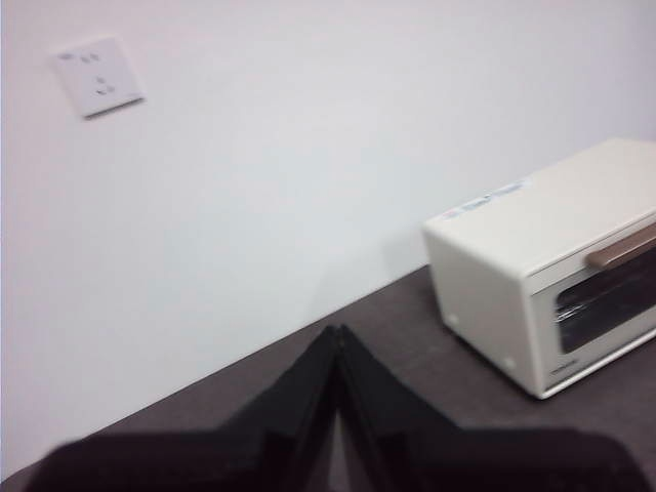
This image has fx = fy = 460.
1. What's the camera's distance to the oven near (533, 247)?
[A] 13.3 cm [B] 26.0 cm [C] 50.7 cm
C
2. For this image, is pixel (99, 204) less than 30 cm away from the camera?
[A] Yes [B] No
B
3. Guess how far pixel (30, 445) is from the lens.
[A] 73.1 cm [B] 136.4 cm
A
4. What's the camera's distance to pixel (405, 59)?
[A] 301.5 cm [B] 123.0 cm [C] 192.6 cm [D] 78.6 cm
D
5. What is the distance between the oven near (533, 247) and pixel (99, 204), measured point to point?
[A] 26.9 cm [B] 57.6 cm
B
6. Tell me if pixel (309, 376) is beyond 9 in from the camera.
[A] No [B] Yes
A
